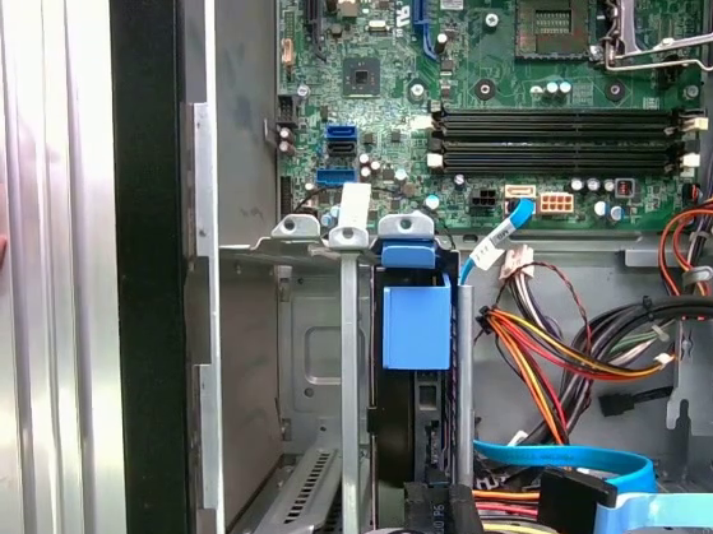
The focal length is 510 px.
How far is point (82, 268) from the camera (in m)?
0.32
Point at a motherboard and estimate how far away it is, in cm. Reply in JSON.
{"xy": [468, 107], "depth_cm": 28.9}
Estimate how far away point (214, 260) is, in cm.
14.7
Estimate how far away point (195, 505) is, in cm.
14.9
